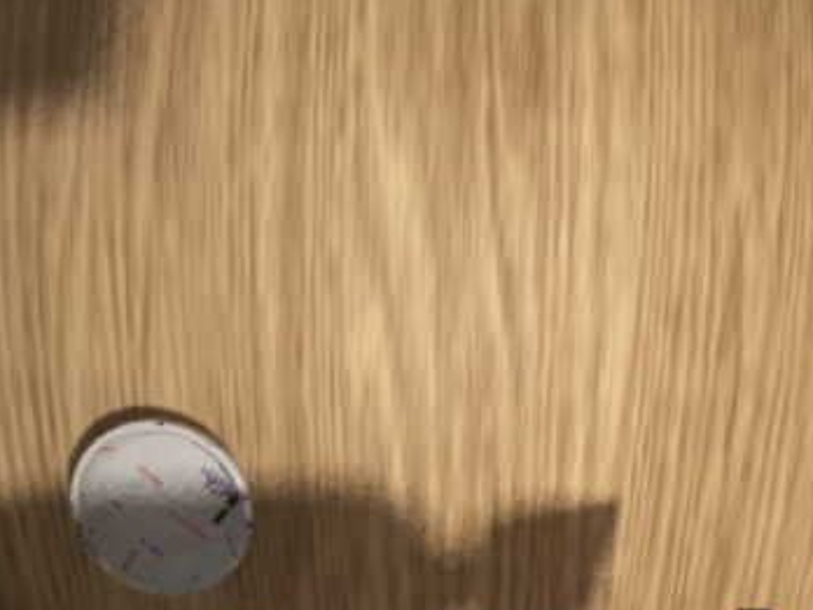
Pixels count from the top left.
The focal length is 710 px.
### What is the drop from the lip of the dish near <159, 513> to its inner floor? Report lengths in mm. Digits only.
12

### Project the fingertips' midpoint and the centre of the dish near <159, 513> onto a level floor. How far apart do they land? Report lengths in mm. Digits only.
86

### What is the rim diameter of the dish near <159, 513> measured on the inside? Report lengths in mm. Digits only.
48

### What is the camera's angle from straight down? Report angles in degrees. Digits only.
10

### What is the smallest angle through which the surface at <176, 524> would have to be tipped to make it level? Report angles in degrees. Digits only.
0

